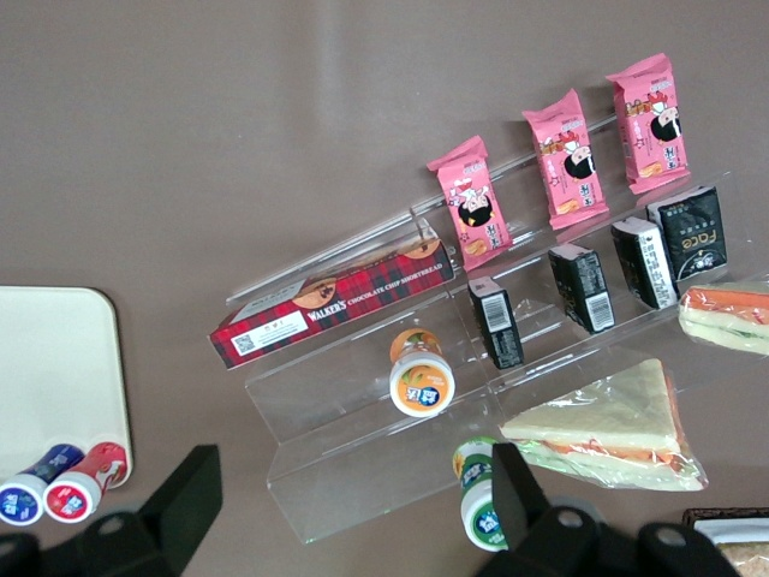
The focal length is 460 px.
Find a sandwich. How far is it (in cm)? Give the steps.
Position in the image: (727, 313)
Edges: (723, 284), (723, 345)
Size in the image = 345 − 284 = 61 px
True size ≈ 4.9 cm
Depth = focal length × true size ÷ size in the image = 460 × 4.9 ÷ 61 = 37.0 cm
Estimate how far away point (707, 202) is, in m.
0.405
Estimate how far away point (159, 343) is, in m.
0.560
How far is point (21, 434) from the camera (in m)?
0.585
